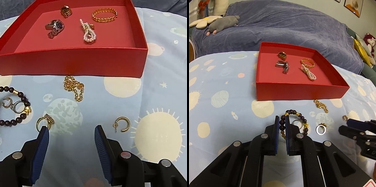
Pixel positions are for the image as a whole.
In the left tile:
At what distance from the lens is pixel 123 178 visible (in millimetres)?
68

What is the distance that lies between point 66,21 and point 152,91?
24.0cm

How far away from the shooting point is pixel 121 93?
173mm

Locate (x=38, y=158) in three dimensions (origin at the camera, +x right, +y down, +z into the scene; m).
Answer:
(-0.034, 0.043, 0.077)

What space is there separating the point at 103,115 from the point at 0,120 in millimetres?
143

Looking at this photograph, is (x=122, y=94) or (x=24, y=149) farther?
(x=122, y=94)

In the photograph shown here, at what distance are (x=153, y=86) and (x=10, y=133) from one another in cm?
20.1

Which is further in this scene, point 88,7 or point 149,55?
point 88,7

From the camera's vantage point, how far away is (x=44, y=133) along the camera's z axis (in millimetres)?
100

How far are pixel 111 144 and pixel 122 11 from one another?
0.30m

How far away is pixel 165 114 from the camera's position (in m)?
0.15

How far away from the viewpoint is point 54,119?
0.16m

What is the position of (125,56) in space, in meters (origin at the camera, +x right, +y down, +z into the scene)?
(0.037, -0.042, 0.152)

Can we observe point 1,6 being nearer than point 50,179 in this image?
No

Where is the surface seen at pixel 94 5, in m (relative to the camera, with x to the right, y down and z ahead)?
(0.012, -0.226, 0.308)

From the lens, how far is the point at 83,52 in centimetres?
15.4

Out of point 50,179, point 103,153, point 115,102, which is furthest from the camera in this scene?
point 115,102

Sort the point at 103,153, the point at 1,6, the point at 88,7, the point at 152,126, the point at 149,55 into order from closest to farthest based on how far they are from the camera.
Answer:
the point at 103,153 → the point at 152,126 → the point at 149,55 → the point at 88,7 → the point at 1,6

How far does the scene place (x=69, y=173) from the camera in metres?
0.13

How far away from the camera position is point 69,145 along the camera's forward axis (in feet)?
0.47

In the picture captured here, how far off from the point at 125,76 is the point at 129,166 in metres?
0.13

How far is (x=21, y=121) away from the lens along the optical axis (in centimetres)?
16.4

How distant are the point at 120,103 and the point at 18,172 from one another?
0.436 feet
